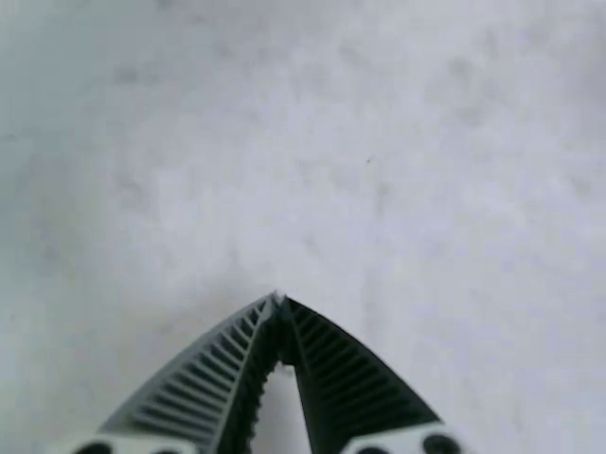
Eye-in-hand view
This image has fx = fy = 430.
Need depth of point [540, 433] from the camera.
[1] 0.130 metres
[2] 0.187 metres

1

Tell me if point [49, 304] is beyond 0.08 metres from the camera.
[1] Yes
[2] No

1

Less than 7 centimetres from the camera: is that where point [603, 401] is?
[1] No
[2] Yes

1

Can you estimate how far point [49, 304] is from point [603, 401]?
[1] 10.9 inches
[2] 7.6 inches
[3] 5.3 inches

2

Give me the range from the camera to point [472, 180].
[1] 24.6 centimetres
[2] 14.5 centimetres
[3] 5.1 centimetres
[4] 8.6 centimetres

2

